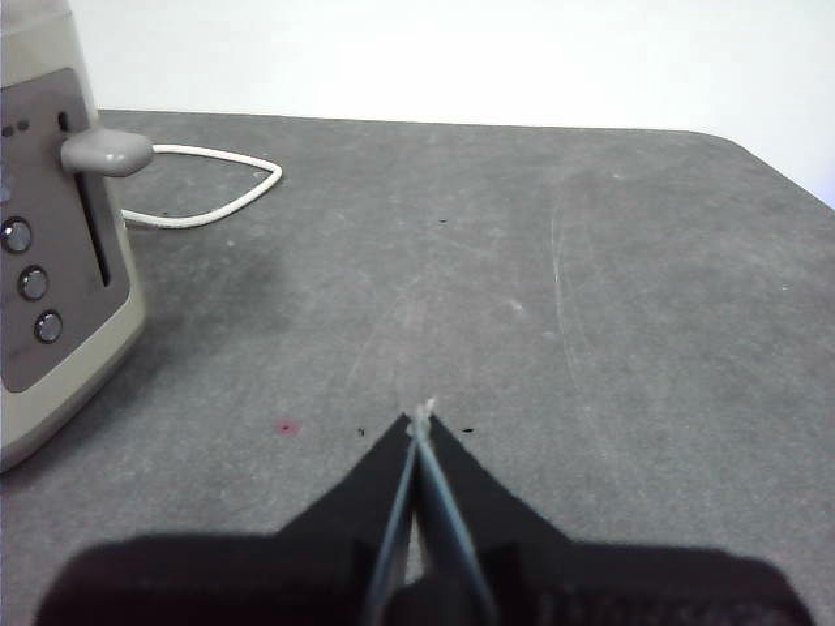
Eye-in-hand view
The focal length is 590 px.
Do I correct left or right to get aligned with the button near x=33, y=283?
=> Hmm, left.
